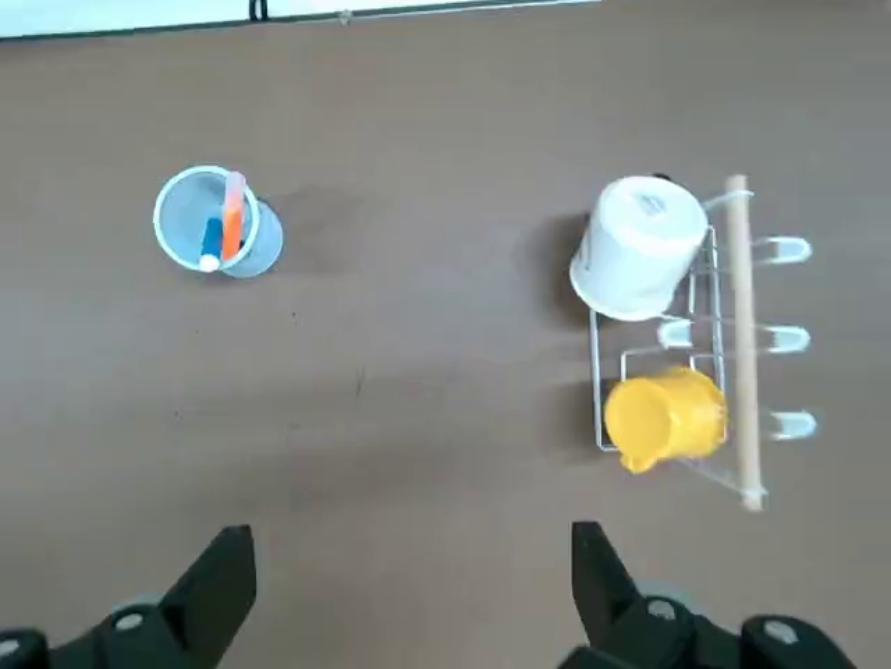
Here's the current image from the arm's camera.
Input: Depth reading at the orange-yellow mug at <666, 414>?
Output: approximately 41.0 cm
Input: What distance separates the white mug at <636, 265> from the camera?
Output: approximately 41.8 cm
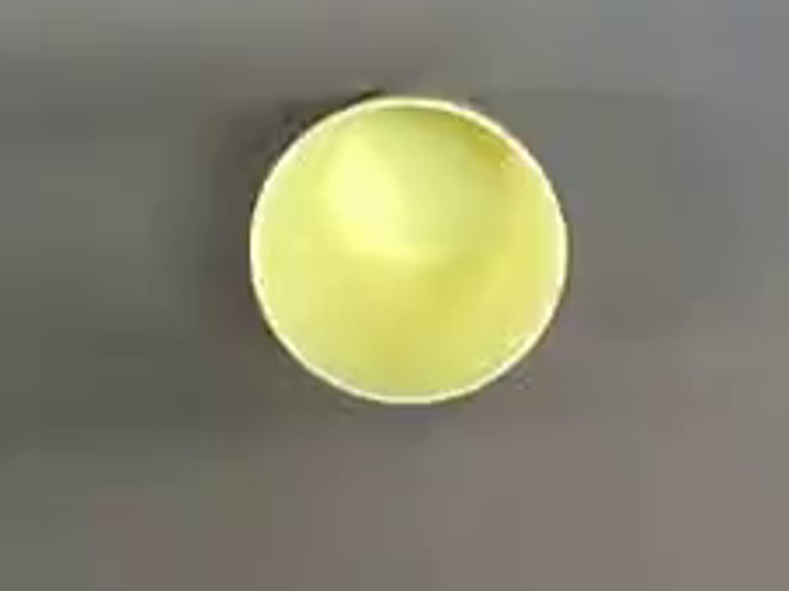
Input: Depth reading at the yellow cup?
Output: approximately 38.2 cm
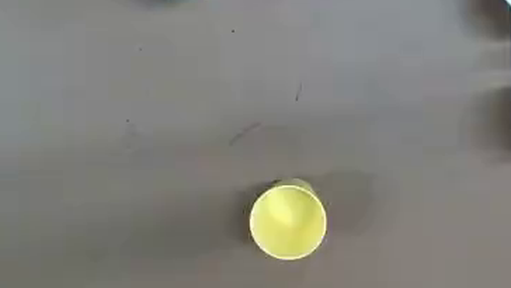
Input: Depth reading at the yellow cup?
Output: approximately 59.6 cm
